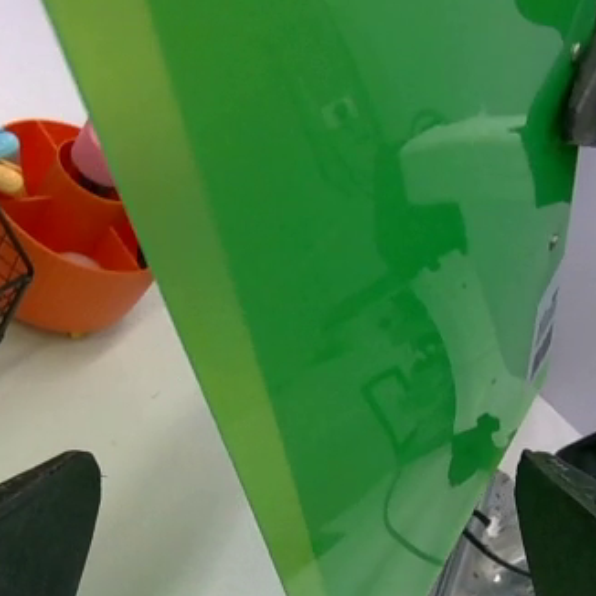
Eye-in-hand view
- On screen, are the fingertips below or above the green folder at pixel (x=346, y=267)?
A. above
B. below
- B
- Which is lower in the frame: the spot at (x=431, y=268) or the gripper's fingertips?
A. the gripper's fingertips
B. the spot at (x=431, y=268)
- A
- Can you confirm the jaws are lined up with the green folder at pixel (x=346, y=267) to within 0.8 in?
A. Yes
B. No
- B
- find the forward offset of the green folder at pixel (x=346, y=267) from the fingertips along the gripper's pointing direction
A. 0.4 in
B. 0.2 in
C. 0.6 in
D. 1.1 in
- D
